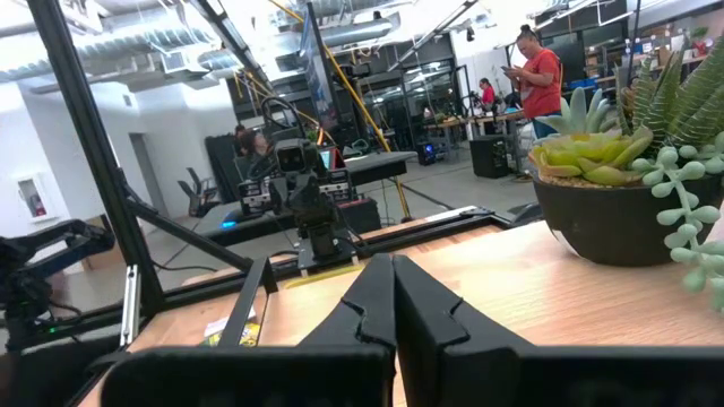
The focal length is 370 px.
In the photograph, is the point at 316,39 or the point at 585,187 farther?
the point at 316,39

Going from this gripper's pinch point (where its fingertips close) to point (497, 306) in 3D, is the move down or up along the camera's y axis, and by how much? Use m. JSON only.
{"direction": "down", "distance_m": 0.041}

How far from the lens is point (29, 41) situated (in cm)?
393.4

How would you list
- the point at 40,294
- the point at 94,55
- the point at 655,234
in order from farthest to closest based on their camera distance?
the point at 94,55, the point at 40,294, the point at 655,234

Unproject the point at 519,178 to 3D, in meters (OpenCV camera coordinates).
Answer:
(1.911, -0.320, 4.338)

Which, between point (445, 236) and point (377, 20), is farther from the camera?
point (377, 20)

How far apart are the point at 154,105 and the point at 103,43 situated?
3.707ft

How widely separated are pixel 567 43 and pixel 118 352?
5.267 meters

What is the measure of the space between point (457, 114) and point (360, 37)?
73.22 inches

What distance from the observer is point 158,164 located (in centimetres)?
513.7

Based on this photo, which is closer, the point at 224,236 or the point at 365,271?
the point at 365,271

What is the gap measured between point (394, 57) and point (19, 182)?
16.407 ft

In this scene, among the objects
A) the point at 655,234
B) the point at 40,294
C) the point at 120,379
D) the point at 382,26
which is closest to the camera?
the point at 120,379

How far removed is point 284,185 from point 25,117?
16.729ft

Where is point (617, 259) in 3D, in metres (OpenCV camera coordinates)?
(0.161, 0.034, 0.226)

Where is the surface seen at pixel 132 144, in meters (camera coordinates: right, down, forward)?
(-3.053, -0.823, 4.923)

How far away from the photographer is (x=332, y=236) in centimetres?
77.3

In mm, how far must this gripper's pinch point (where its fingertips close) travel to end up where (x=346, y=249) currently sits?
689

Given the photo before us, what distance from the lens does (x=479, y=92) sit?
5486 mm

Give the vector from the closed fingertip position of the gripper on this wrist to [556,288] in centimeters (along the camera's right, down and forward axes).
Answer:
(10.9, 3.2, 11.1)

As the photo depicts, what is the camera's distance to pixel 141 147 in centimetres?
504.7

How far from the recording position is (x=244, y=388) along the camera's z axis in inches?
1.40

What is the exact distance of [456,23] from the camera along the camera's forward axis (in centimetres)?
540.2

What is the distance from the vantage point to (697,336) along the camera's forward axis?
159 millimetres

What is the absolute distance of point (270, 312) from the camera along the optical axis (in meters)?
0.268

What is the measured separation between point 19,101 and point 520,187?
218.18 inches

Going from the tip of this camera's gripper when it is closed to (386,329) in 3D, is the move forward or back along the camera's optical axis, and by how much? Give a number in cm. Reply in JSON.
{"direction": "back", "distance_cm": 4.6}
